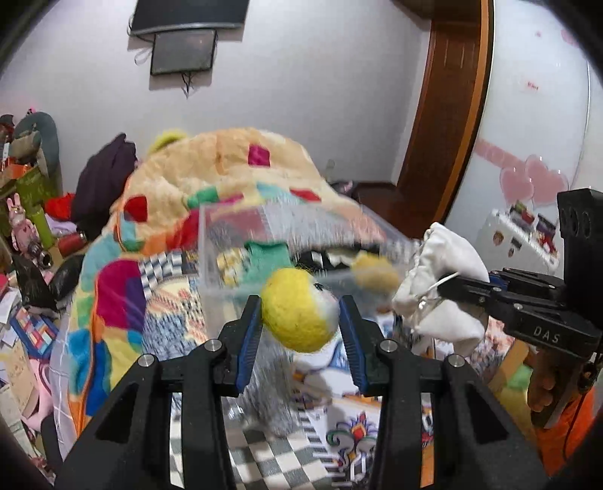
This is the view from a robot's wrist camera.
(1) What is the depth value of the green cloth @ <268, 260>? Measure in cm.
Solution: approximately 25.4 cm
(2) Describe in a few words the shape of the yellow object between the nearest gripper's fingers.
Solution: Round, like a ball
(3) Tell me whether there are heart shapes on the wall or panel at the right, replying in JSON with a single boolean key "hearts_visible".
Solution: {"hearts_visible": true}
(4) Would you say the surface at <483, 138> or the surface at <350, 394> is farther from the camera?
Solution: the surface at <483, 138>
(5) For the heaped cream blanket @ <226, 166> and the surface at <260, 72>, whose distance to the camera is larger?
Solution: the surface at <260, 72>
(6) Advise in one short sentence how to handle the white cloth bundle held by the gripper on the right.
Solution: Keep a firm grip on the gathered fabric and move it slowly so it doesn't slip or snag.
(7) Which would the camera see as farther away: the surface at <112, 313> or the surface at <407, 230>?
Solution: the surface at <407, 230>
